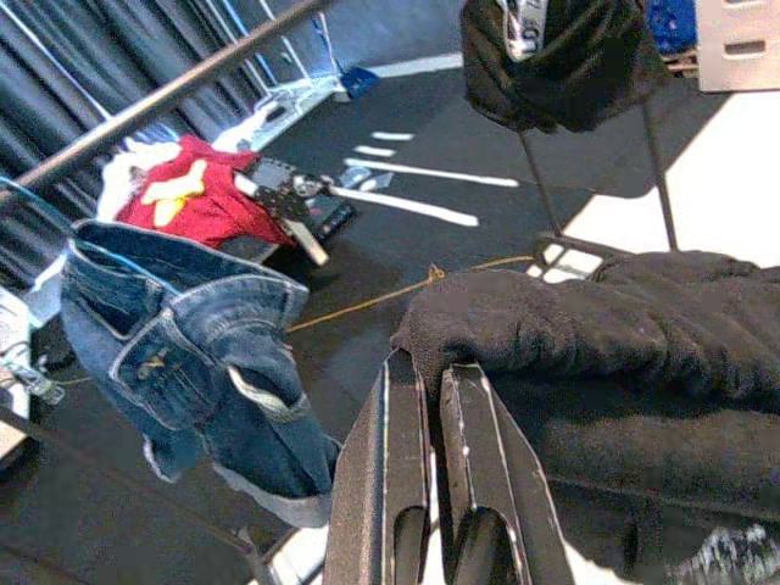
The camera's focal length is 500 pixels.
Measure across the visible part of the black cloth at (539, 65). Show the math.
Physical size ≈ 28.1 cm
Edge pixels: (464, 65), (664, 65)
Size in pixels = 664 - 464 = 200 px
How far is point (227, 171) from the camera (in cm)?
137.9
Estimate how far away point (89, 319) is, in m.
0.461
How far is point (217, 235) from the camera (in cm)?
132.5
